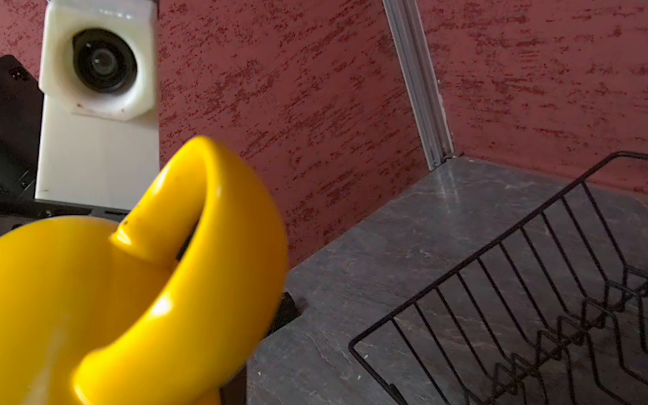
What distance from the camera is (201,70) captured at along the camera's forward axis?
2.139 feet

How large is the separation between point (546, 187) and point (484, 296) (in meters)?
0.213

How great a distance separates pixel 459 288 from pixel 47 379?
587 millimetres

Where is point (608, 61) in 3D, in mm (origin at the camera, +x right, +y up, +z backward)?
(309, 147, -603)

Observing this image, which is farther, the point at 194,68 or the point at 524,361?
the point at 194,68

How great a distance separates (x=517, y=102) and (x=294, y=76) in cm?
32.9

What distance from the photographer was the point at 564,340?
0.480 metres

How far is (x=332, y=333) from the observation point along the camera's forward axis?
1.965 ft

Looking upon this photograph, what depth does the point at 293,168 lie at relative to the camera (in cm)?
77.7

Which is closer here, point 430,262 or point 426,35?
point 430,262

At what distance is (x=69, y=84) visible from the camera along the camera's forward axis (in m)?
0.123

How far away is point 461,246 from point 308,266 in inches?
8.96

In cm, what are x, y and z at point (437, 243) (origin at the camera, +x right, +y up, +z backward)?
(15.3, -5.7, -68.3)

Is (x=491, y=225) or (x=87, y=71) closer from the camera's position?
(x=87, y=71)

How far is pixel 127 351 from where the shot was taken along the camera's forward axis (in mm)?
54

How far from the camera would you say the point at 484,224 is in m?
0.682

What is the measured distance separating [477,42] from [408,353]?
45.0 centimetres

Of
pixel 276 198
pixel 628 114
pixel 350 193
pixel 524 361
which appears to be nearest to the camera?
pixel 524 361

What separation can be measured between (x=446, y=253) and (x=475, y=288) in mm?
78

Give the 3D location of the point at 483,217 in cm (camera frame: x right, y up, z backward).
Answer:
(21.6, -2.3, -69.5)

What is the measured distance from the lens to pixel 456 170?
817mm

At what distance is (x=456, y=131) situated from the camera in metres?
0.874

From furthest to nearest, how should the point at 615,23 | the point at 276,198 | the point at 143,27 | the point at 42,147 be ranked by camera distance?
the point at 276,198
the point at 615,23
the point at 42,147
the point at 143,27
